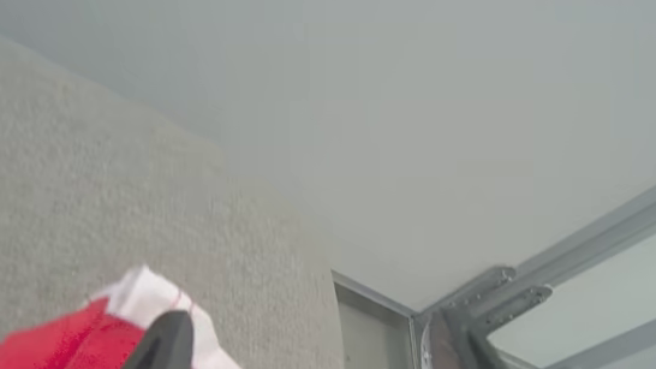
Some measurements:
Comparing the point at (584, 24) with the point at (465, 141), the object at greater depth is the point at (465, 141).
In this photo, of the point at (460, 265) and the point at (17, 131), the one closer to the camera is the point at (17, 131).
The straight-line distance between the point at (141, 128) and the point at (507, 226) is 0.485 m.
distance from the point at (403, 19) to the point at (17, 131) is roughly 0.353 m
The distance separating the point at (465, 141) and the point at (584, 24) is roughly 0.146 m.
